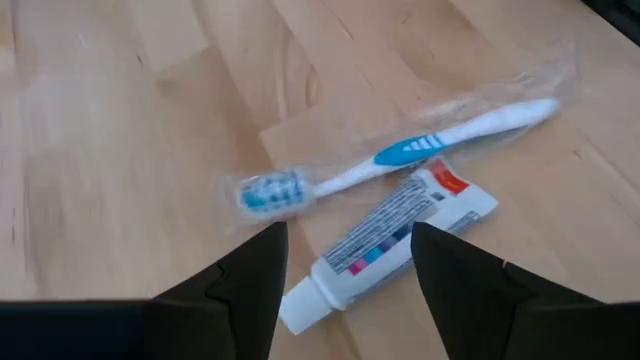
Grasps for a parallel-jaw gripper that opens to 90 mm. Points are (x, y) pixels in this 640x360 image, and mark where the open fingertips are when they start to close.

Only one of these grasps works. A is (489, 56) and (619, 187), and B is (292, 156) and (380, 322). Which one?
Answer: B

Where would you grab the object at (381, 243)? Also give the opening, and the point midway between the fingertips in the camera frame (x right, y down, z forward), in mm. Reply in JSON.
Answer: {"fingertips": [[385, 130], [470, 257]], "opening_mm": 73, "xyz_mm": [48, 2, 152]}

